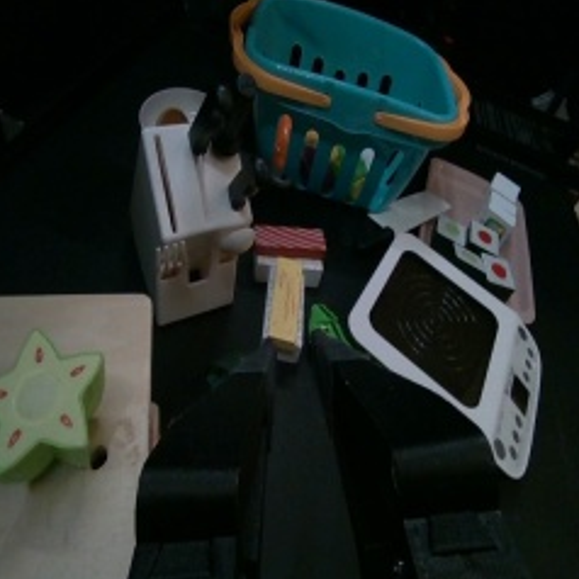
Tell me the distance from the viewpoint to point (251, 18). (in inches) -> 18.0 in
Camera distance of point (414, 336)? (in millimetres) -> 365 mm
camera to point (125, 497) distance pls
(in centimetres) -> 17.0 cm
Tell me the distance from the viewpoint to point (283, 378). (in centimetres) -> 34.7 cm
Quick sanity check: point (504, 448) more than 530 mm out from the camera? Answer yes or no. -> no
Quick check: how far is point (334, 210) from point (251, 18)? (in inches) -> 7.9 in
